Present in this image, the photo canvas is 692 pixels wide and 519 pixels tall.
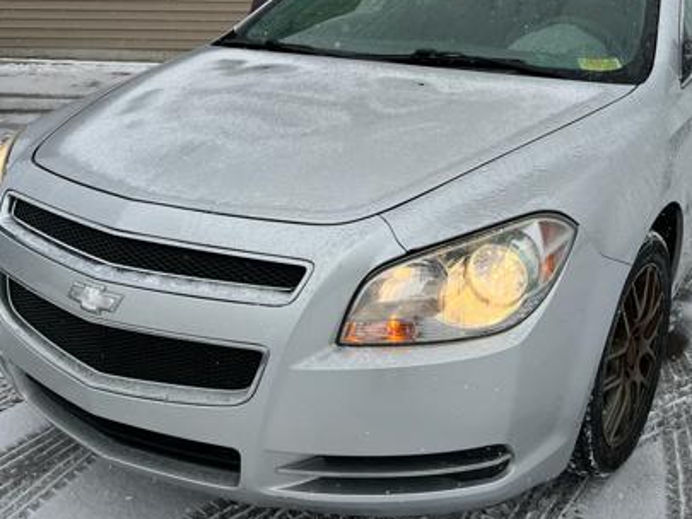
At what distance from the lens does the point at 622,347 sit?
2174 mm

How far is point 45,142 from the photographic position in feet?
7.69

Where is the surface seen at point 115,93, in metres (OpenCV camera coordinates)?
(-0.73, -0.53, 2.69)

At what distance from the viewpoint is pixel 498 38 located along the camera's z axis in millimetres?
2687

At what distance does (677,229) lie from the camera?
8.35ft

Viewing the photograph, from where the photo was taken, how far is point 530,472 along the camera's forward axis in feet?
5.99

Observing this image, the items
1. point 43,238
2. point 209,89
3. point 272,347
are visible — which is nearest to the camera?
point 272,347

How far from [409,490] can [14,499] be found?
114 cm

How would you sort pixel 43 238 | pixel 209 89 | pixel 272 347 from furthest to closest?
pixel 209 89 > pixel 43 238 > pixel 272 347

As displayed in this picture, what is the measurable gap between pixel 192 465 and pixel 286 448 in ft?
0.85

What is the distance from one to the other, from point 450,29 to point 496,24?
0.15 metres

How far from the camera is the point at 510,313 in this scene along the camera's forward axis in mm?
1727

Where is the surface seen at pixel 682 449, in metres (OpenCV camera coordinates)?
(0.98, 0.55, 2.47)

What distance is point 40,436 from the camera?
2.58 metres

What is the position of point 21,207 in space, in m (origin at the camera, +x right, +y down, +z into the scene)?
(-0.81, -0.13, 2.13)

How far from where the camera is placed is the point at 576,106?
2.18m

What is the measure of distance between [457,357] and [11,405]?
167cm

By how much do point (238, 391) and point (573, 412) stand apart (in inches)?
28.8

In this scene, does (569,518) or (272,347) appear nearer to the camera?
(272,347)

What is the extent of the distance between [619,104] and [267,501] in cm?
134

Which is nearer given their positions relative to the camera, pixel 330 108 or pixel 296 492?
pixel 296 492

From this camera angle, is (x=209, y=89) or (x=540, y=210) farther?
(x=209, y=89)

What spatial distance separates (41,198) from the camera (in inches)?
81.1
